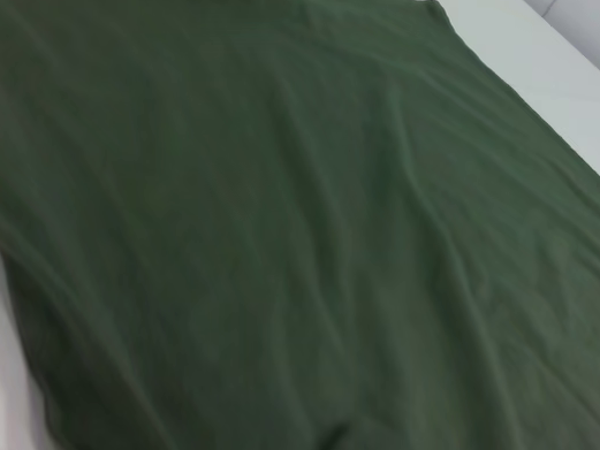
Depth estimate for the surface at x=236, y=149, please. approximately 33.8 cm
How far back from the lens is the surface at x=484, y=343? approximately 31.9 cm
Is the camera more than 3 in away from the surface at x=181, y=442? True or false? true
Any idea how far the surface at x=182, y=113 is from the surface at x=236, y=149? approximately 3.1 cm
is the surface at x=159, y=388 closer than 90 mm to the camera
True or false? false
